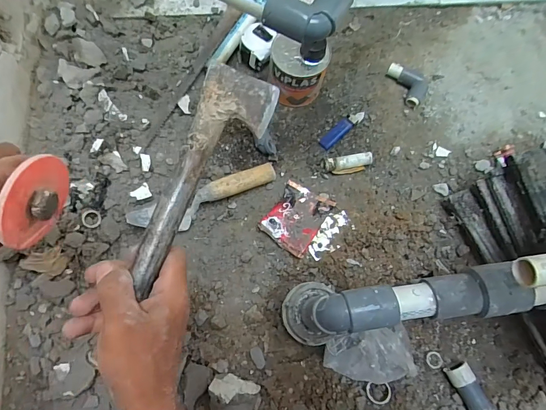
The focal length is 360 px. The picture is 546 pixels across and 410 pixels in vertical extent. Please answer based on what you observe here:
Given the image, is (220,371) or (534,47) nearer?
(220,371)

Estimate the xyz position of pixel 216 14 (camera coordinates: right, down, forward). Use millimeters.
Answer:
(-112, -376, 710)

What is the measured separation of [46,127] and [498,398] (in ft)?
2.69

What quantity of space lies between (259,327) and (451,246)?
0.34 meters

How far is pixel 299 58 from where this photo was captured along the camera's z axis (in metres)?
0.60

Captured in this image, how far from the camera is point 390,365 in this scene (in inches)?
19.64

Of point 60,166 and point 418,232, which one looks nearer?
point 60,166

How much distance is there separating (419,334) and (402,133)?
349mm

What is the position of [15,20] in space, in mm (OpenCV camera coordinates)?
(-443, -316, 604)

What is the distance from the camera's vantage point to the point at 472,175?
64.5 cm

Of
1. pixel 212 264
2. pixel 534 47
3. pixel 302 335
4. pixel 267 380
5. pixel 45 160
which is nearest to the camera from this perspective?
pixel 45 160

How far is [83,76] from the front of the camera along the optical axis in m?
0.62

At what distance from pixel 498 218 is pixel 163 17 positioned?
2.265 feet

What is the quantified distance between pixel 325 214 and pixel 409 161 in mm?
195

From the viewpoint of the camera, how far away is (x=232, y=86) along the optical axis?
29.3 cm

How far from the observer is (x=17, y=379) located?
0.50m

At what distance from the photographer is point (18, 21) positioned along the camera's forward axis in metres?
0.61

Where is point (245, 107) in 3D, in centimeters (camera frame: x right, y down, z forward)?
(-2.3, -8.0, 29.4)

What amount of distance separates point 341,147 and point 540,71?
1.419ft

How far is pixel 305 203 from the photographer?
611 mm

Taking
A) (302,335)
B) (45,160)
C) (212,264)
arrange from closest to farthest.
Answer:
1. (45,160)
2. (302,335)
3. (212,264)

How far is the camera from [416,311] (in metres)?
0.35

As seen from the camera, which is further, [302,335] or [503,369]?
[503,369]
